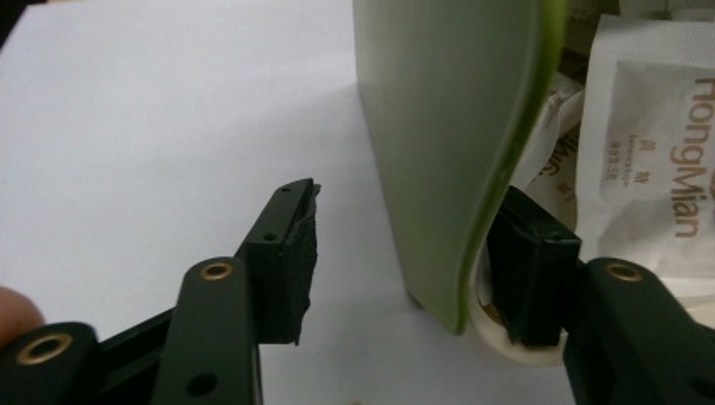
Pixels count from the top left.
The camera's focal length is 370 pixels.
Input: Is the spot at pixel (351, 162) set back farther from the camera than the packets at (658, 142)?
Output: Yep
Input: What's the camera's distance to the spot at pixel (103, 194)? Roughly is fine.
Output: The depth is 18 centimeters.
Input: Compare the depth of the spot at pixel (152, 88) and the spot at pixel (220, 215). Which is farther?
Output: The spot at pixel (152, 88) is further.
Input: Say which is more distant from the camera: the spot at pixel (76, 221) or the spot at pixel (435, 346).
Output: I think the spot at pixel (76, 221).
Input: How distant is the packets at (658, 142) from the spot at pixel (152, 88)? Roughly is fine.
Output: I'd say 23 centimeters.
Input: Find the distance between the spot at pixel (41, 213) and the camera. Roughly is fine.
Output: Close to 17 centimeters.
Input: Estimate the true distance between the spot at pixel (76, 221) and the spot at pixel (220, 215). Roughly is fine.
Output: I get 7 centimeters.
